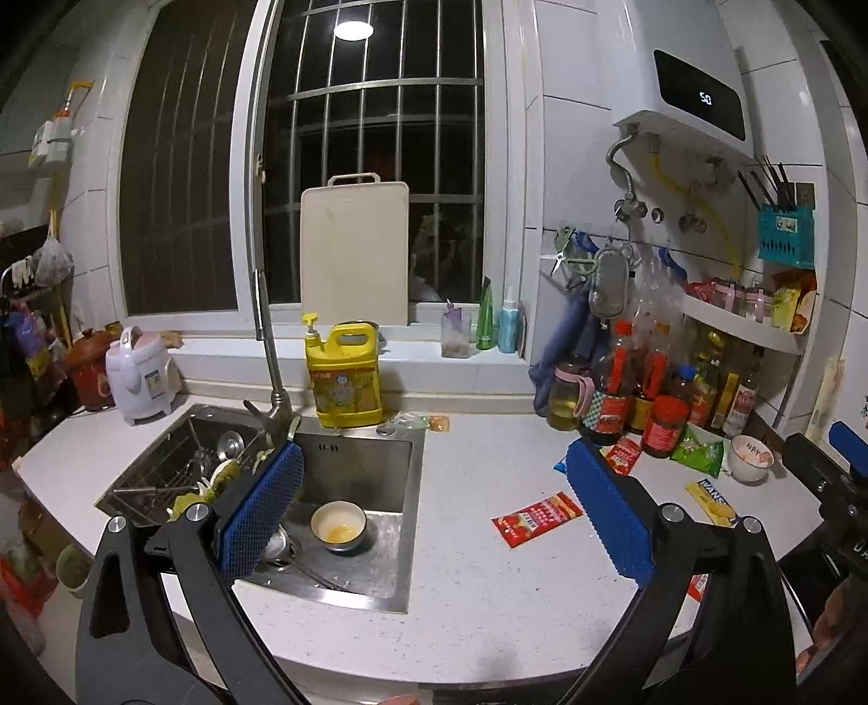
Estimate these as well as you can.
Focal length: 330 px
Q: The red wrapper is fixed in place; which horizontal direction should the bowl at (338, 526) be shifted to reach it?
A: right
Q: Seen from the wrist camera, is moving the red wrapper toward the steel sink at (380, 461) a move to the right or to the left?
A: left
Q: With the red wrapper as reference, answer right or left: where is the yellow detergent jug in the image?
A: left
